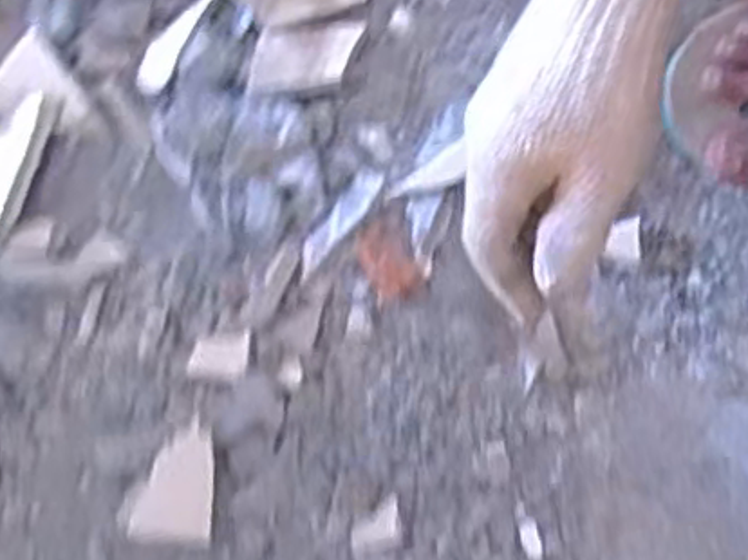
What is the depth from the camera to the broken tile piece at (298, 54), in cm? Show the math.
Opposite edges: (246, 67), (354, 56)
True span parallel to the image plane ≈ 6.3 cm
Span in pixels = √((354 - 246)² + (67 - 56)²) = 109 px
Focal length ≈ 1030 px
Depth = focal length × true span / span in pixels = 1030 × 6.3 / 109 = 59.5 cm
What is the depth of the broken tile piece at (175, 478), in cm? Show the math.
Opposite edges: (196, 422), (195, 548)
True span parallel to the image plane ≈ 6.5 cm
Span in pixels = √((196 - 195)² + (548 - 422)²) = 126 px
Depth = focal length × true span / span in pixels = 1030 × 6.5 / 126 = 53.1 cm
